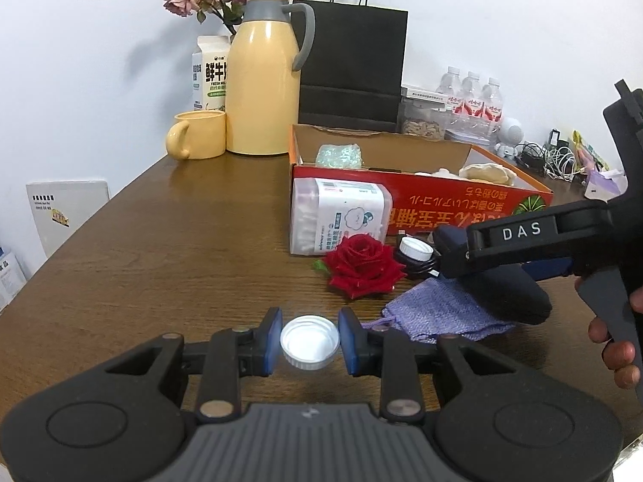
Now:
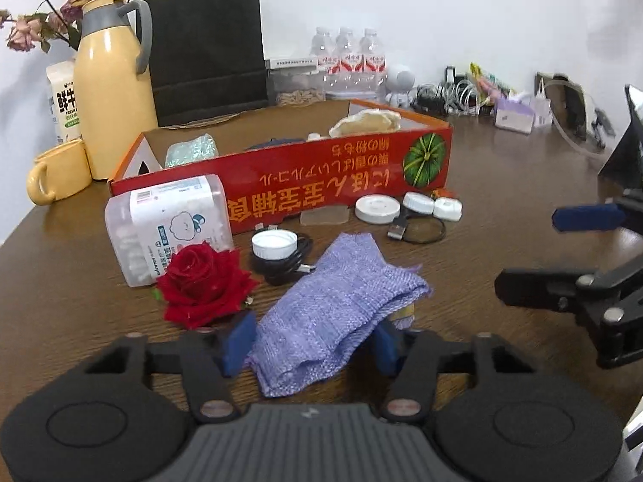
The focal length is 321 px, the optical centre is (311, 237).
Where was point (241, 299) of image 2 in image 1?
[392, 283]
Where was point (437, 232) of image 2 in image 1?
hidden
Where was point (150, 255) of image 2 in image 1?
[321, 232]
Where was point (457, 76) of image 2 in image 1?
[559, 141]
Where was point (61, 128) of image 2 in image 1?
[203, 96]
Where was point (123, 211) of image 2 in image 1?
[313, 193]
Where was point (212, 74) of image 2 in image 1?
[352, 87]
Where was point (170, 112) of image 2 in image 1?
[306, 110]
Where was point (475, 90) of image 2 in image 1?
[573, 158]
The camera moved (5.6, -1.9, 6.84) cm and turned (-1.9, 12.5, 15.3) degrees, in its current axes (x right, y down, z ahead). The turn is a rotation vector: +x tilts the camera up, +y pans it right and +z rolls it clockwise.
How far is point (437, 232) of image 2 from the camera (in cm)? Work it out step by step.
Match in image 1: hidden, so can't triangulate
Depth ~ 25.5 cm
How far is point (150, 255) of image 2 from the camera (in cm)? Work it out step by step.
Match in image 1: (321, 232)
Lens distortion: too large to triangulate
Depth ~ 19.4 cm
